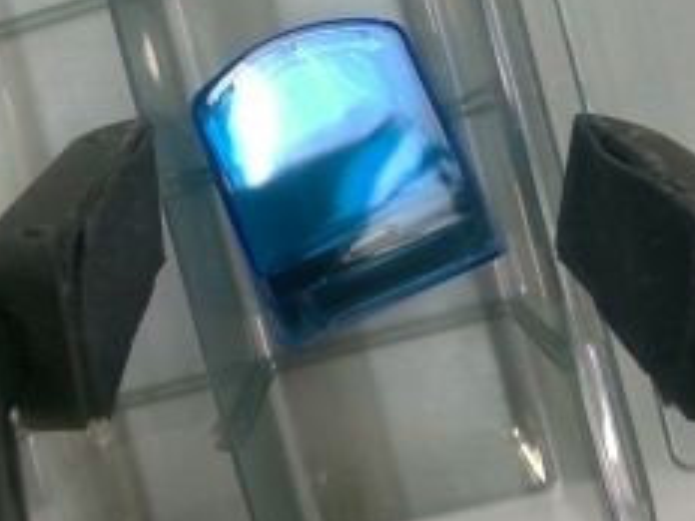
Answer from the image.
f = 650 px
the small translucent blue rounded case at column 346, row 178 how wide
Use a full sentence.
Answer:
Width-wise, the small translucent blue rounded case at column 346, row 178 comes in at 0.049m.
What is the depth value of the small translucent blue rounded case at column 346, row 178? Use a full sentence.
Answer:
The small translucent blue rounded case at column 346, row 178 sits 0.135m from the camera.
